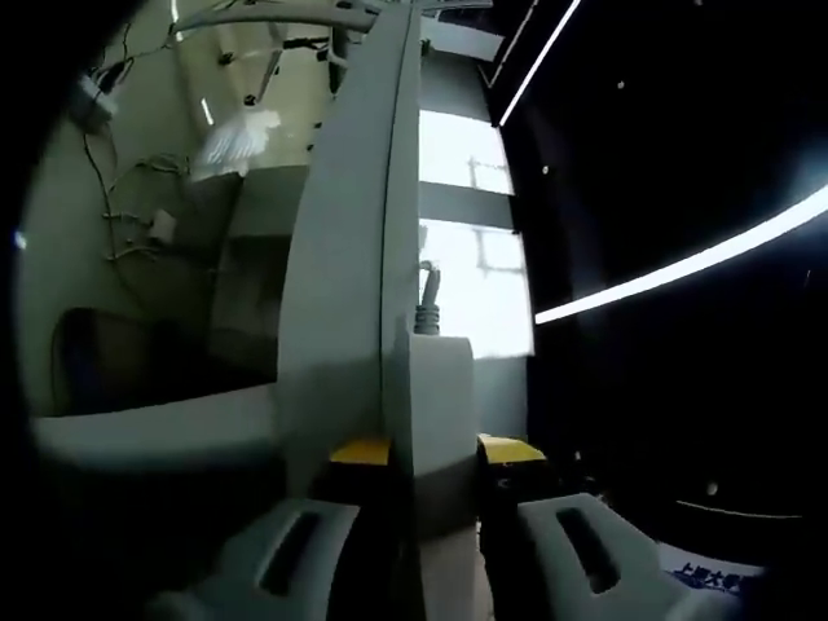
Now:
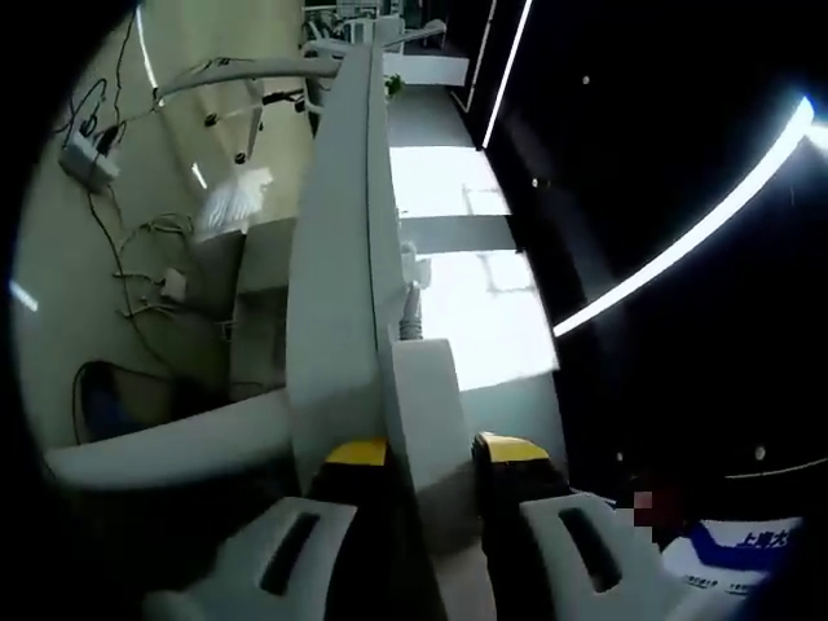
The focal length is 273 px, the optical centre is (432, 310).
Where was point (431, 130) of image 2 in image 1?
[450, 97]
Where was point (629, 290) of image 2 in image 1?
[620, 295]
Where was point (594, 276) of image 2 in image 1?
[586, 273]
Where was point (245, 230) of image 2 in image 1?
[243, 173]
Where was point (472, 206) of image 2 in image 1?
[477, 180]
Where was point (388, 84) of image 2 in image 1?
[420, 49]
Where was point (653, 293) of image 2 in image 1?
[642, 304]
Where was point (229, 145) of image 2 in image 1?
[241, 86]
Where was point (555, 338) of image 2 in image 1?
[536, 325]
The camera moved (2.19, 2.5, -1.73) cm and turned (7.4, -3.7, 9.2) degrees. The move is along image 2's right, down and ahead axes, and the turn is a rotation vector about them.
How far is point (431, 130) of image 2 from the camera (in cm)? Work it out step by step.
In image 1: (450, 97)
Lens distortion: too large to triangulate
Estimated depth: about 450.7 cm
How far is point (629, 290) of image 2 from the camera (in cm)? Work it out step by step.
In image 1: (620, 295)
Lens distortion: too large to triangulate
Estimated depth: about 176.7 cm
